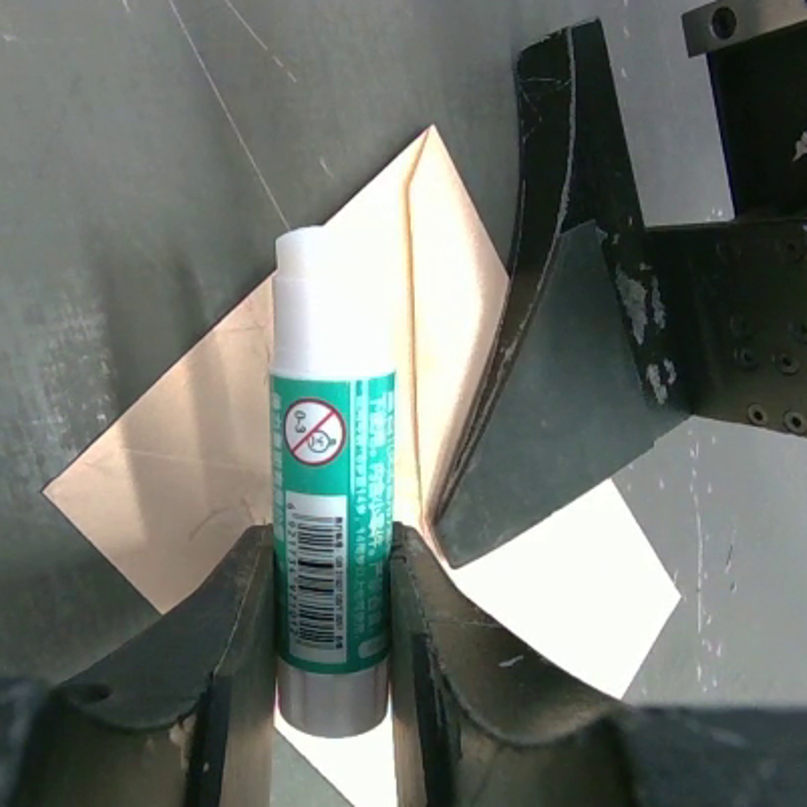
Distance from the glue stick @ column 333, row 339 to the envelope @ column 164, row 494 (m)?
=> About 0.048m
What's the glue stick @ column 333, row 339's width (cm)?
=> About 1.8cm
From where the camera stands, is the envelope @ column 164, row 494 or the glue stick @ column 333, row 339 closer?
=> The glue stick
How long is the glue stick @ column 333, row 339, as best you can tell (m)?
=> About 0.079m
